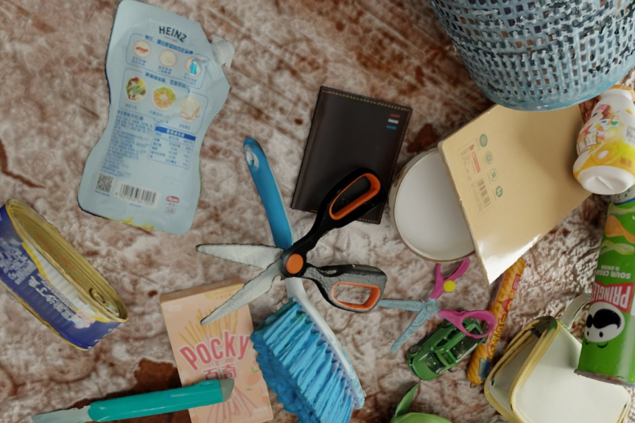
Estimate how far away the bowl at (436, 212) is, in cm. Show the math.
Edges: (412, 158), (450, 262)
Physical size ≈ 11.1 cm
Size in the image = √((450 − 412)² + (262 − 158)²) = 111 px
Focal length ≈ 680 px
Depth = focal length × physical size ÷ size in the image = 680 × 11.1 ÷ 111 = 68.0 cm
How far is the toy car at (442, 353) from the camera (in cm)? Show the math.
Edges: (414, 374), (478, 320)
Physical size ≈ 9.2 cm
Size in the image = √((478 − 414)² + (374 − 320)²) = 84 px
Depth = focal length × physical size ÷ size in the image = 680 × 9.2 ÷ 84 = 74.5 cm
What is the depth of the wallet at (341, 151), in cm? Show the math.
Edges: (344, 91), (313, 213)
Physical size ≈ 12.4 cm
Size in the image = √((344 − 313)² + (213 − 91)²) = 126 px
Depth = focal length × physical size ÷ size in the image = 680 × 12.4 ÷ 126 = 66.9 cm
